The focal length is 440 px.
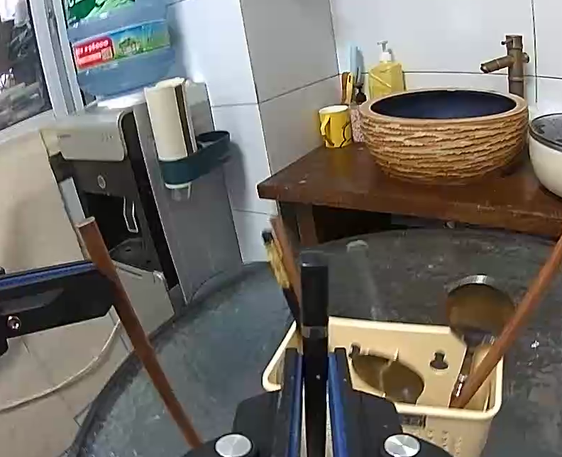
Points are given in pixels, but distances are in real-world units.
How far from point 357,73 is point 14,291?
1.237 metres

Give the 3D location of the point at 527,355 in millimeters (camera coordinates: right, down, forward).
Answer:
(275, 141, 417)

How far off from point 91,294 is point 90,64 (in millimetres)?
970

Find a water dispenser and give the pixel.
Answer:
(128, 187)

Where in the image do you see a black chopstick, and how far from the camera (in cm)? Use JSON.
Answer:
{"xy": [314, 329], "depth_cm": 11.7}

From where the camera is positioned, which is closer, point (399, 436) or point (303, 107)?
point (399, 436)

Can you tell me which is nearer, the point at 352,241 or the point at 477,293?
the point at 477,293

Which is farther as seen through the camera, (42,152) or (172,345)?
(42,152)

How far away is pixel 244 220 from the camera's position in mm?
1240

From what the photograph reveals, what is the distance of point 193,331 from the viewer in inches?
22.87

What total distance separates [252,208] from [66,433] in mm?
946

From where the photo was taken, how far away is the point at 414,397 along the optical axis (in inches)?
11.74

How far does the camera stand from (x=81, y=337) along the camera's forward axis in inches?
48.41

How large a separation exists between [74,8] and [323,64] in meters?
0.718

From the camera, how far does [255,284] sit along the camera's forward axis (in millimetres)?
665

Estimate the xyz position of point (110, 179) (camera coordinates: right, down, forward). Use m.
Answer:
(-0.424, -0.122, 1.020)

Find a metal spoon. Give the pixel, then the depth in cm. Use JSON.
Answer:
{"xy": [476, 308], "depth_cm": 23.9}

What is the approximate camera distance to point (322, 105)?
124.2 cm

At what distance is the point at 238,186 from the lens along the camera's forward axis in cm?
119.2

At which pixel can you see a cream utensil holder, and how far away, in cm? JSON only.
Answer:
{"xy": [462, 428], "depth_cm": 21.0}

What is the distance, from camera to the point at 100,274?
144mm
